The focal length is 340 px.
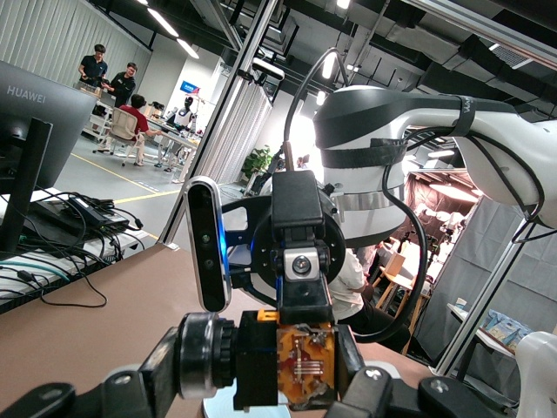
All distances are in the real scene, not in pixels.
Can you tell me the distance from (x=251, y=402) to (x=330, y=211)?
0.129 meters

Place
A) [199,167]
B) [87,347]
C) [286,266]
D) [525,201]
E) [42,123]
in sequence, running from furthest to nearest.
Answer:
[199,167]
[42,123]
[87,347]
[525,201]
[286,266]

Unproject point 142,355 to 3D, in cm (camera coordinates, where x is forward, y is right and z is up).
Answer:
(69.3, -28.7, -29.6)

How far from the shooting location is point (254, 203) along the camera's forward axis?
0.258 m

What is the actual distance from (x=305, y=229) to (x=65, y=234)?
1.051 metres

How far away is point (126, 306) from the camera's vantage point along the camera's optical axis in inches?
32.73

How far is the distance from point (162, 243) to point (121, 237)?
0.162 meters

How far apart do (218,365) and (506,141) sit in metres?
0.465

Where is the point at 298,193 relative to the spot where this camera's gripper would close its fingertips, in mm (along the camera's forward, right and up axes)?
(49, 21, 74)

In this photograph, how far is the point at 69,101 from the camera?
0.944 meters

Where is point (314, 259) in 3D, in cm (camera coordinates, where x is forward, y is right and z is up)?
(16.9, 1.7, -2.4)

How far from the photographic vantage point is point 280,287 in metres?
0.161

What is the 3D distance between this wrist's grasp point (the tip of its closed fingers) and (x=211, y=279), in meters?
0.074

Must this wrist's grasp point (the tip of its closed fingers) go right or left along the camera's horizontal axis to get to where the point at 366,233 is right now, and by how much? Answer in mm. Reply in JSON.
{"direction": "right", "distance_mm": 108}

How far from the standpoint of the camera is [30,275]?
79.3 cm

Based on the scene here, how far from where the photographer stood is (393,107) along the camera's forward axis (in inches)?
14.79

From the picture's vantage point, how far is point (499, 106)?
0.434 metres

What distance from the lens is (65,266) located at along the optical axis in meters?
0.899

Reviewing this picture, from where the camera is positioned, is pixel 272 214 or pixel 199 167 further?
pixel 199 167

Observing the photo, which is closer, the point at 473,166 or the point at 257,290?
the point at 257,290

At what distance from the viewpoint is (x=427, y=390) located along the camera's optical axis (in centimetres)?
10.1

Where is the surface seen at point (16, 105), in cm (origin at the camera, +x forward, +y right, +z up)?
(78.3, -62.1, 25.0)

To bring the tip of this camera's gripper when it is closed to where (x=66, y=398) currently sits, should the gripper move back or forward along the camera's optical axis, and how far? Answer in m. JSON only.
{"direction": "back", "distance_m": 0.063}

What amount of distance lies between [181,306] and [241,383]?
34.51 inches

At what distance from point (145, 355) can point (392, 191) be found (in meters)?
0.610

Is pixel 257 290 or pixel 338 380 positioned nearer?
pixel 338 380

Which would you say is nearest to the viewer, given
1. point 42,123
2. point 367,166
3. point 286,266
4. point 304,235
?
point 286,266
